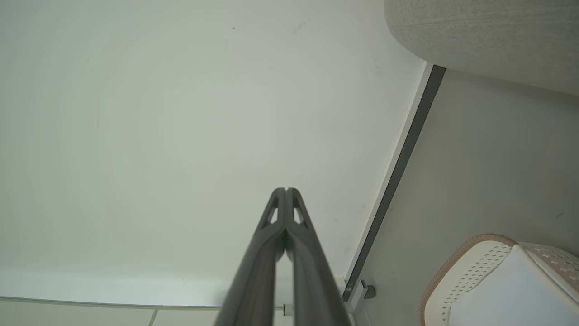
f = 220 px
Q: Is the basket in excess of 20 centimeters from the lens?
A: Yes
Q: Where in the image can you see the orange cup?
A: I don't see the orange cup anywhere in the frame.
